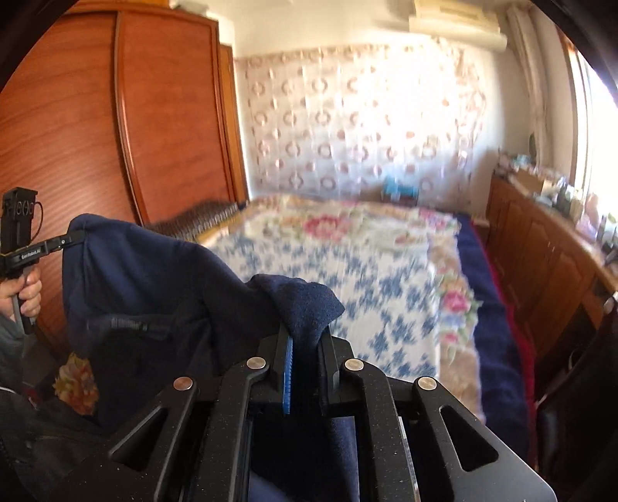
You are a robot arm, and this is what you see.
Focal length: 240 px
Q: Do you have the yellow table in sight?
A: No
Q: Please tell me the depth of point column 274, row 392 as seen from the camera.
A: ~7 cm
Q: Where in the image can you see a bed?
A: column 347, row 270
